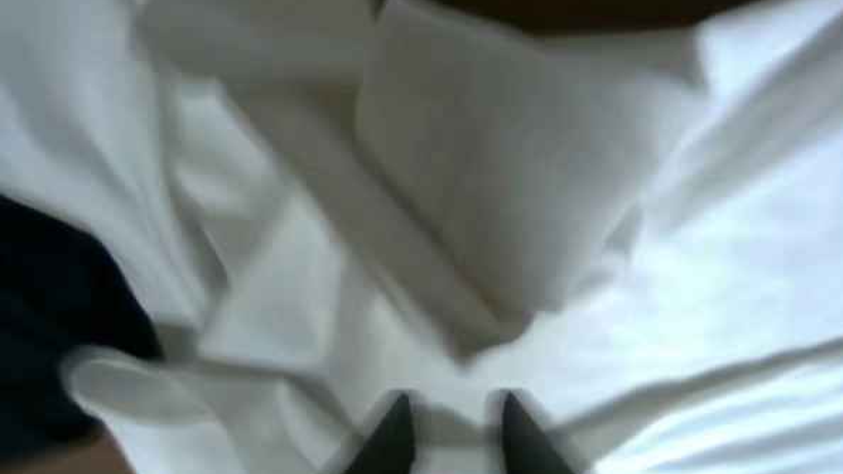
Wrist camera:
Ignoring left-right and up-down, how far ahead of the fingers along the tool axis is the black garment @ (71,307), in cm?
Around 4.8 centimetres.
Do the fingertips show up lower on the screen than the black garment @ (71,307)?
Yes.
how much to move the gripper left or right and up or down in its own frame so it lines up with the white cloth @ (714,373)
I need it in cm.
12.0 centimetres to the right and 7.3 centimetres down.
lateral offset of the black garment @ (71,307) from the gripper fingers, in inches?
4.7 inches to the left.
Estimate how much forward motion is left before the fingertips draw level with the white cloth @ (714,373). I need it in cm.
Around 9.4 centimetres.
